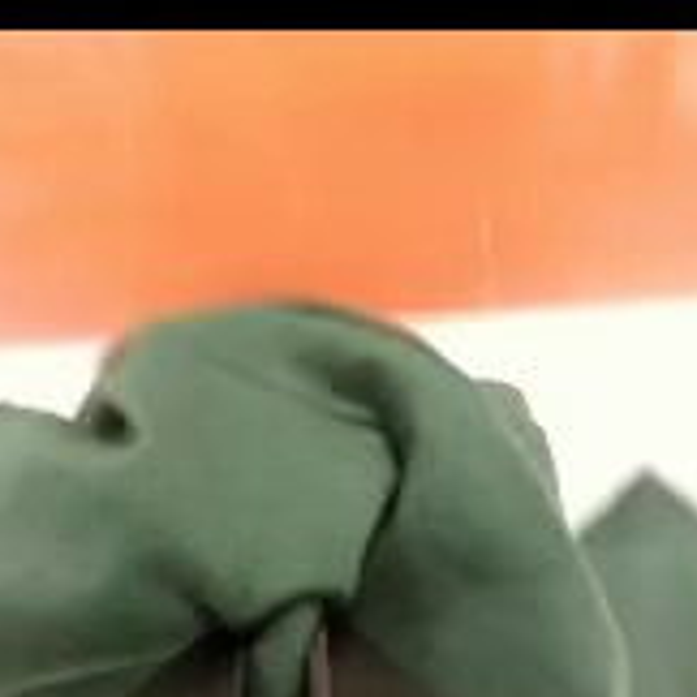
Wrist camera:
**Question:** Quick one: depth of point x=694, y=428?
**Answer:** 49.9 cm

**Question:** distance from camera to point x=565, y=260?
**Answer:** 54.1 cm

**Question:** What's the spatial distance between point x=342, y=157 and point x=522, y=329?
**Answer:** 13.3 cm

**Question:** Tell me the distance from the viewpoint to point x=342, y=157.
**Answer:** 54.1 cm

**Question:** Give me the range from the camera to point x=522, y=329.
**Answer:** 53.2 cm

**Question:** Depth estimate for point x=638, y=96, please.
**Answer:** 55.7 cm

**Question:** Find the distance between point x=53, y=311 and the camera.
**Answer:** 55.8 cm

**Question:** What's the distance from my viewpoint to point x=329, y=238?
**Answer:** 54.4 cm

